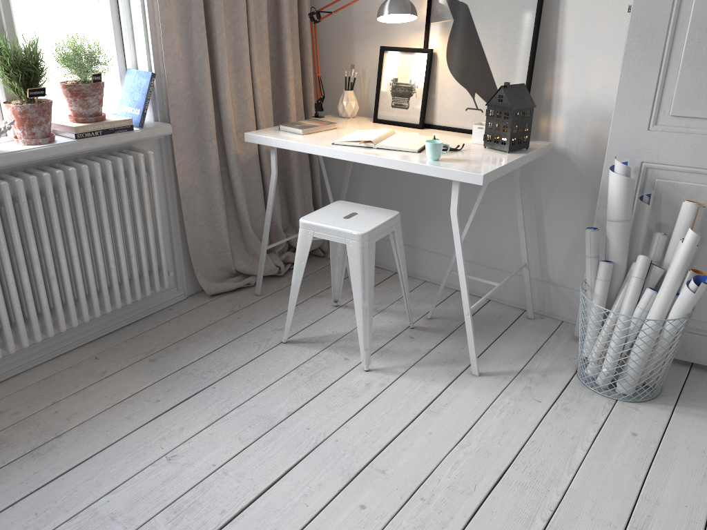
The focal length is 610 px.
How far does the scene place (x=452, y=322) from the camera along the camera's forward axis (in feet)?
8.81

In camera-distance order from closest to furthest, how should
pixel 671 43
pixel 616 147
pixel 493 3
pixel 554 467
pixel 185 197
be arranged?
pixel 554 467 < pixel 671 43 < pixel 616 147 < pixel 493 3 < pixel 185 197

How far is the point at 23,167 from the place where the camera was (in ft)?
7.06

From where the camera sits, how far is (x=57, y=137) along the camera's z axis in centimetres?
223

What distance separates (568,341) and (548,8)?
133 cm

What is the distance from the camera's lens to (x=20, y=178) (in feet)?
6.82

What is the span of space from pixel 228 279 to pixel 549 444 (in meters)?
1.64

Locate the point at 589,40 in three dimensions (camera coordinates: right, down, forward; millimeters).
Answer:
(886, -837, 2301)

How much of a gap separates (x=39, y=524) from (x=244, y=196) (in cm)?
156

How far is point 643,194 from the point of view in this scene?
7.21ft

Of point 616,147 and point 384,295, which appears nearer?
point 616,147

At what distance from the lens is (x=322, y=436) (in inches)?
77.6

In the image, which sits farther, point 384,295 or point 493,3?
point 384,295

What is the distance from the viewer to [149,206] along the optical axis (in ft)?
8.08

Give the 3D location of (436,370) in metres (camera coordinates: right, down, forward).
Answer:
(0.32, 0.41, 2.33)

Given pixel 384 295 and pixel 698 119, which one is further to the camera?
pixel 384 295

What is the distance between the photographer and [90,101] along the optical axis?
2.23m

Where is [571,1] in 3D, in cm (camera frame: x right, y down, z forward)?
(82, -98, 229)

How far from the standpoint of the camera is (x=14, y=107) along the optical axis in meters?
2.04

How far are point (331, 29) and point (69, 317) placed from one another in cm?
177

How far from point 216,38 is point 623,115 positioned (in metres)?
1.60

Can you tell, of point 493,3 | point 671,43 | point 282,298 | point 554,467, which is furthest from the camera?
point 282,298

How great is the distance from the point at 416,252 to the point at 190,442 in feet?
5.05
